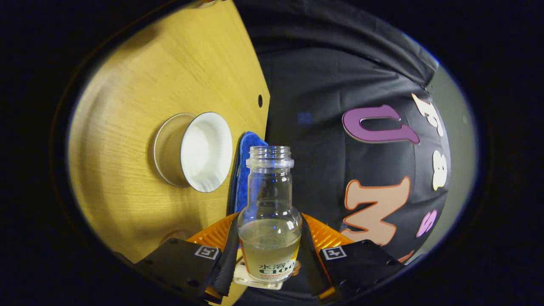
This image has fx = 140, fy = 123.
Prompt: Checking: how far is pixel [350, 156] from my camera right now?
Response: It's roughly 45.4 cm from the lens.

Prompt: In this picture, how far from the camera is pixel [225, 245]?
Response: 7.6 cm.

Prompt: Farther one, pixel [345, 87] or pixel [209, 82]?
Response: Pixel [345, 87].

Prompt: Is pixel [345, 175] less than 31 cm away from where the picture was taken? Write 1 for yes and 0 for no.
Response: 0

Prompt: For this image, determine the depth of pixel [228, 221].
Response: Looks like 11.7 cm.

Prompt: Report the depth value at pixel [381, 184].
Response: 38.3 cm, roughly.

